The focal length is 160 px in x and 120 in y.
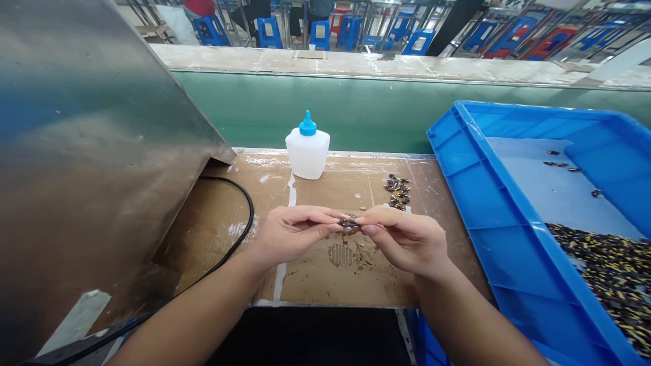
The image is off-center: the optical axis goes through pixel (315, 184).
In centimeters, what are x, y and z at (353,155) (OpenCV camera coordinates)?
(10.8, -10.9, 44.9)

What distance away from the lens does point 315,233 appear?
0.665 ft

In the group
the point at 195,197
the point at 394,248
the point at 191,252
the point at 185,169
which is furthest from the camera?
the point at 195,197

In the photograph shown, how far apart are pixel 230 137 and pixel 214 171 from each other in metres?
0.18

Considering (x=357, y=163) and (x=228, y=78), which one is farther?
(x=228, y=78)

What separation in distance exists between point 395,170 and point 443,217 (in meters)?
0.17

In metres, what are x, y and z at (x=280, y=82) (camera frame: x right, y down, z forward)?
(-0.150, -0.580, 0.681)

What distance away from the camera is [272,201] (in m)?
0.36

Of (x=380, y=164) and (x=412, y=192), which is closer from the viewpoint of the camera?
(x=412, y=192)

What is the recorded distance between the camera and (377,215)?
0.614 ft

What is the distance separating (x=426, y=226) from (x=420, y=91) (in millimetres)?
839

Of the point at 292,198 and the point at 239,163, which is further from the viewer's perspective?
the point at 239,163

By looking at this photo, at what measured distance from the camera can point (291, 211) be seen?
0.20 metres

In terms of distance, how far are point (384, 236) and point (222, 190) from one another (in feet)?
1.16

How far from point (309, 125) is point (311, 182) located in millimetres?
185

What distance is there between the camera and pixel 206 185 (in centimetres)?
37.3

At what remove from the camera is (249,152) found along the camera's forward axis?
17.38 inches

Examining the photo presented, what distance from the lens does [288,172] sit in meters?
0.40

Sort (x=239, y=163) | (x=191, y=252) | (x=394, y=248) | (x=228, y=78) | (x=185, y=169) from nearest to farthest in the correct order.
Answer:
(x=394, y=248) < (x=185, y=169) < (x=191, y=252) < (x=239, y=163) < (x=228, y=78)

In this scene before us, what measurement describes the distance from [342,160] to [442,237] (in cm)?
31.2

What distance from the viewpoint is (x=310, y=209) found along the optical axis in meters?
0.20

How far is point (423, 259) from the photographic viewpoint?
0.18m

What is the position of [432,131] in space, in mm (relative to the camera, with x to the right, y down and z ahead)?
(339, -203, 459)
